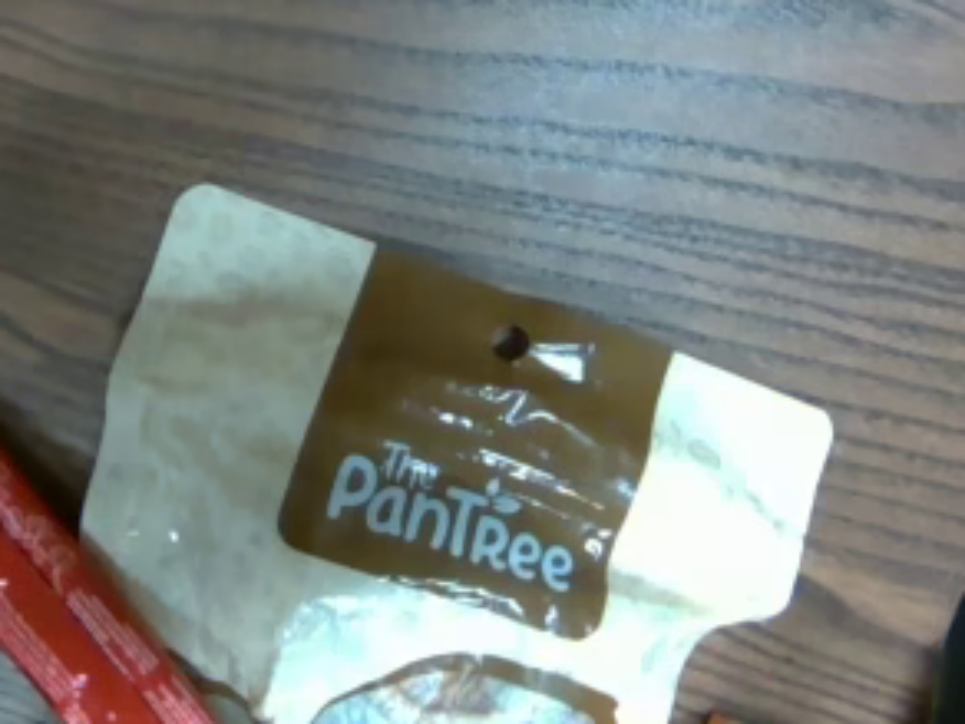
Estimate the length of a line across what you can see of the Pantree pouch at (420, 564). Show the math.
Actual size: about 13.4 cm
Opposite edges: (101, 452), (684, 658)
Size in pixels = sqrt((684 - 101)^2 + (658 - 452)^2) = 618 px
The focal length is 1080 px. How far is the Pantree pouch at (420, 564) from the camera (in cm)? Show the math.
Distance from the camera = focal length * actual size / size in pixels = 1080 * 13.4 / 618 = 23.4 cm
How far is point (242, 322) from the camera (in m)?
0.23
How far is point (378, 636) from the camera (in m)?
0.22
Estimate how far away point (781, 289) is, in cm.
23.8
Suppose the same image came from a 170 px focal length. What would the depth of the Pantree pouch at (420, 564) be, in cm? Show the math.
Distance from the camera = focal length * actual size / size in pixels = 170 * 13.4 / 618 = 3.7 cm
